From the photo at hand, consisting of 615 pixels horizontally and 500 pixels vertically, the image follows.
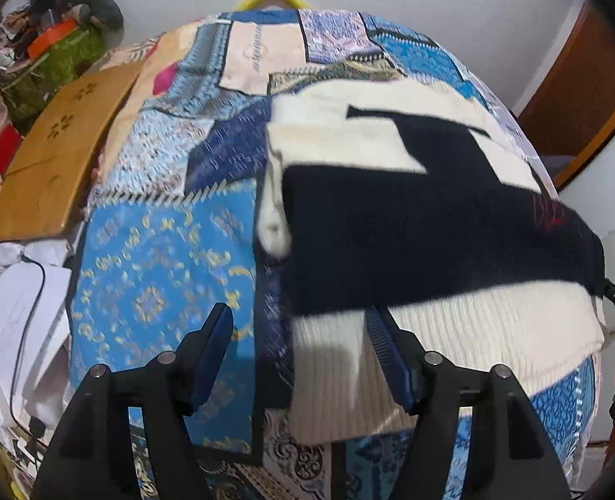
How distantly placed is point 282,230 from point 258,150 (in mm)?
109

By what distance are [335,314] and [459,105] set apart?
31.5 centimetres

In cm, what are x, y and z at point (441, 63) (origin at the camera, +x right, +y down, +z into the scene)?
(34.7, -46.9, 45.0)

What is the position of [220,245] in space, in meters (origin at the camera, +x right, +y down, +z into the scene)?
(-0.067, -0.004, 0.189)

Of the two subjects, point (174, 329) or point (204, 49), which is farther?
point (204, 49)

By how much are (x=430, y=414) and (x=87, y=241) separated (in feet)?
0.950

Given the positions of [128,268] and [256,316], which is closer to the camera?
[256,316]

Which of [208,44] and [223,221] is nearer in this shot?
[223,221]

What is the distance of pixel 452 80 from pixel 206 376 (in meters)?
0.695

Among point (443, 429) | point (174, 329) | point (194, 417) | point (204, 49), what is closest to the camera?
point (443, 429)

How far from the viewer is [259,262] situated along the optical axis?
175mm

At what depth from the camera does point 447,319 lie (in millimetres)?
116

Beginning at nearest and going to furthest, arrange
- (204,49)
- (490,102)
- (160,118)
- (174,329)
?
(174,329) → (160,118) → (204,49) → (490,102)

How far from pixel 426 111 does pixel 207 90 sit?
338mm

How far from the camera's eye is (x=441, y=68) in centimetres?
44.8

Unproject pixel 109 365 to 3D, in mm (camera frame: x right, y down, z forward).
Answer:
(-152, 91, 137)

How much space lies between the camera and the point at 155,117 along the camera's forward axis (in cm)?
25.0

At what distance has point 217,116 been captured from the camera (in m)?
0.295

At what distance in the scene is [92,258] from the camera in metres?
0.181

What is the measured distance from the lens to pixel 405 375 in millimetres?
71

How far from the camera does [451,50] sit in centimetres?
111.8

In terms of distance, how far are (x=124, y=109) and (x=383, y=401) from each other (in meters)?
0.531

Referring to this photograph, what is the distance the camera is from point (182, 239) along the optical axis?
202 millimetres
